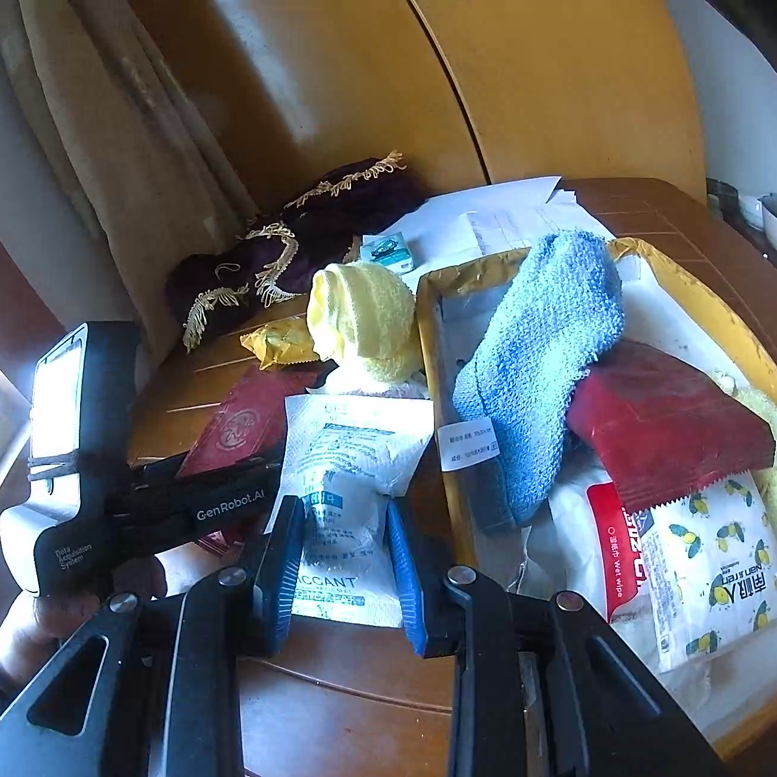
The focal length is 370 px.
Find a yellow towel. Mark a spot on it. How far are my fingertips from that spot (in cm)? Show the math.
Where the fingertips would meet: pixel (345, 512), depth ≈ 12.9 cm
Yellow towel: pixel (361, 311), depth ≈ 18.4 cm
Ahead = object depth - fingertip depth = 18.4 - 12.9 = 5.5 cm
Right of the fingertips ≈ 0.9 cm
Down from the fingertips ≈ -8.7 cm
Distance = sqrt(ahead^2 + right^2 + down^2) = sqrt(5.5^2 + 0.9^2 + (-8.7)^2) = 10.3 cm
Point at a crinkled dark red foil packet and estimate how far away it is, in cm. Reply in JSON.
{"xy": [653, 454], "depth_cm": 7.4}
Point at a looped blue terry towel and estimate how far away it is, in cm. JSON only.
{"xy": [560, 314], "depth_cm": 12.1}
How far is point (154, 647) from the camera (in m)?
0.06
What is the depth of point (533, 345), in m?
0.13
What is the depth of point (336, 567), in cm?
11.6
